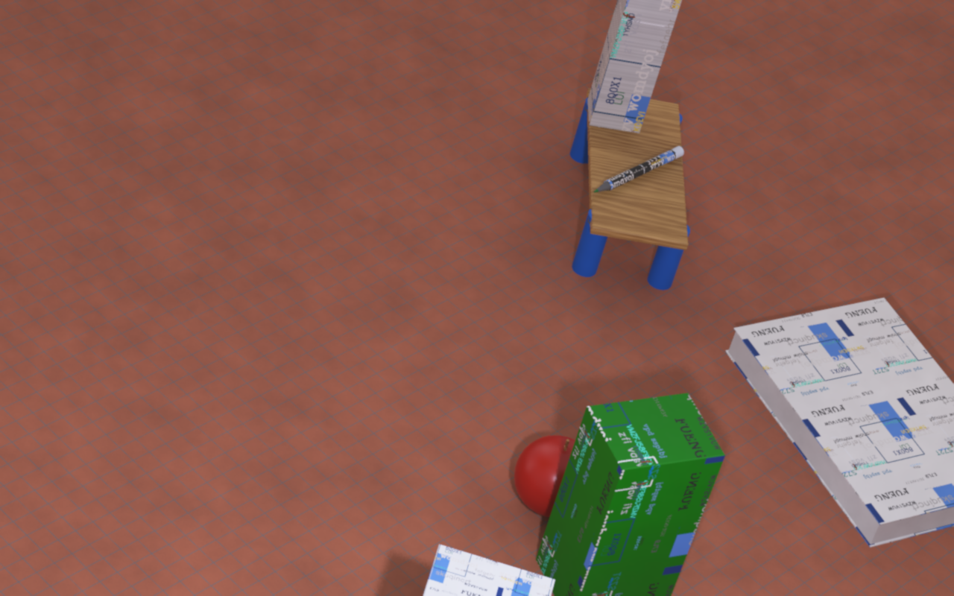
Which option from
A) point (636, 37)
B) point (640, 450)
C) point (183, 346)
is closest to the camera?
point (640, 450)

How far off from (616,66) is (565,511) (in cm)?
48.3

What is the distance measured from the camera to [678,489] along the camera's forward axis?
192.6 centimetres

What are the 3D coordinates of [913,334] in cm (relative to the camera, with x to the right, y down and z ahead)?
(36.8, 3.0, 228.3)

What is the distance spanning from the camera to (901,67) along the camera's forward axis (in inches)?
103.28

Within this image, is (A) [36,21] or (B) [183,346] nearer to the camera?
(B) [183,346]

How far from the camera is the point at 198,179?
2278mm

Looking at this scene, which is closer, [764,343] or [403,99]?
[764,343]

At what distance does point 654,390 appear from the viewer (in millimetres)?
2202

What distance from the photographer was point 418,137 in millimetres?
2383

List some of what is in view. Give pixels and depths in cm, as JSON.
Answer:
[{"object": "pen", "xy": [641, 169], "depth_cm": 230.1}]

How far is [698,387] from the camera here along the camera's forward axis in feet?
7.272

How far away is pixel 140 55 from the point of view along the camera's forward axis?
238.6 centimetres

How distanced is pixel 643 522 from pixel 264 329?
0.387 metres

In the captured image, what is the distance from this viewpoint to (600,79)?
232.4 cm

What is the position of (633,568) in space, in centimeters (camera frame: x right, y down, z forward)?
(11.4, 19.7, 197.4)

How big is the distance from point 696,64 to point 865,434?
0.514m

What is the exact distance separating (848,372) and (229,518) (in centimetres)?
54.8
